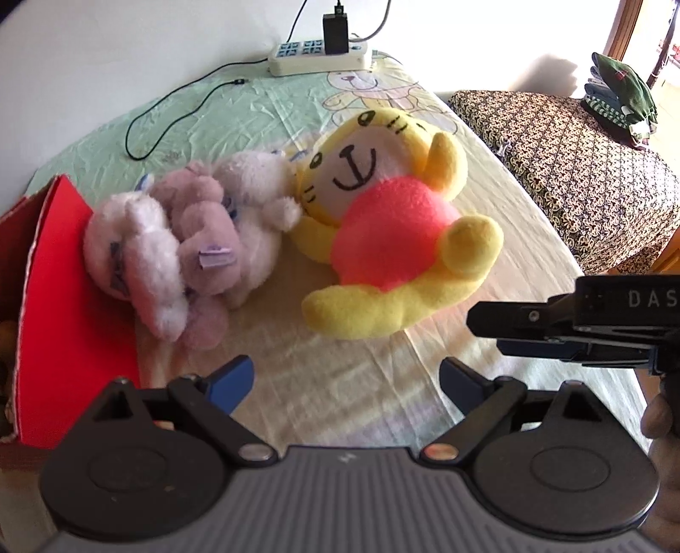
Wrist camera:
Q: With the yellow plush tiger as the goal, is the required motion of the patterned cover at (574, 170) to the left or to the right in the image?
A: left
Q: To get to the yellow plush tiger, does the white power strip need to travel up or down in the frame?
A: down
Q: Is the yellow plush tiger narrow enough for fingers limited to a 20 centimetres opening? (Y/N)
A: Y
